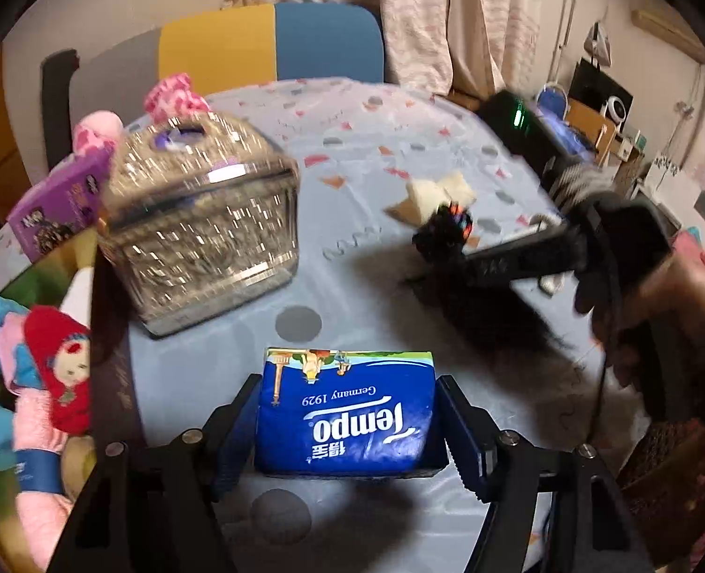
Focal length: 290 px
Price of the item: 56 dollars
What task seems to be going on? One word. Grasping
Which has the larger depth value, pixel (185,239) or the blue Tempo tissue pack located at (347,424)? pixel (185,239)
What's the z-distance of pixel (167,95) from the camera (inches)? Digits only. 7.5
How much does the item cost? 56 dollars
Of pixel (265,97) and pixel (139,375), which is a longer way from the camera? pixel (265,97)
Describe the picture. A gripper holds a blue Tempo pack above a patterned tablecloth, with a shiny metallic box and a container of socks on the left and another hand-held gripper on the right.
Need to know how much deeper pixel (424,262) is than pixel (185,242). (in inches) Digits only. 4.4
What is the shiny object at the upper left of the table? A silvery, ornate metallic box
